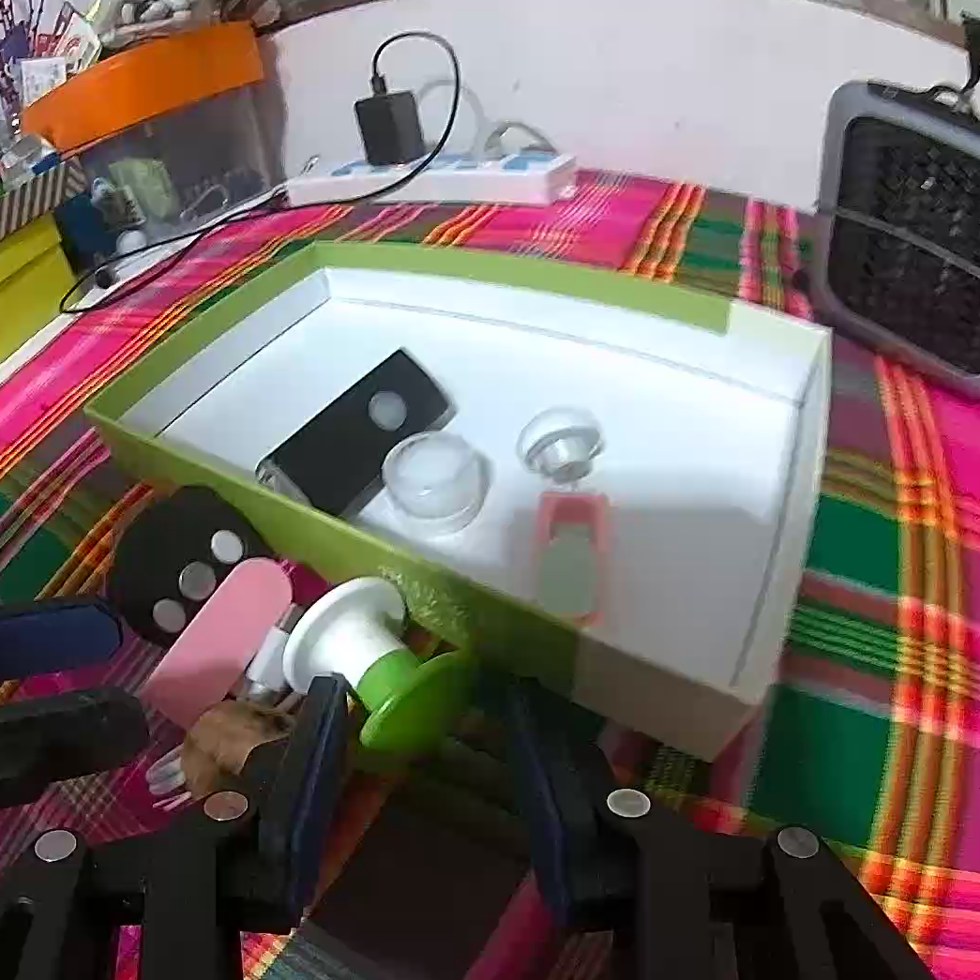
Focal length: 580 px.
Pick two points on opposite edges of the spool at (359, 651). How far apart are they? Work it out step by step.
Actual size: about 4.2 cm
Edges: (309, 610), (454, 727)
Size in pixels = sqrt((454 - 309)^2 + (727 - 610)^2) = 186 px
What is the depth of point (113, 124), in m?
0.366
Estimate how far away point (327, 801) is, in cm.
9.1
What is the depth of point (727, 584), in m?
0.142
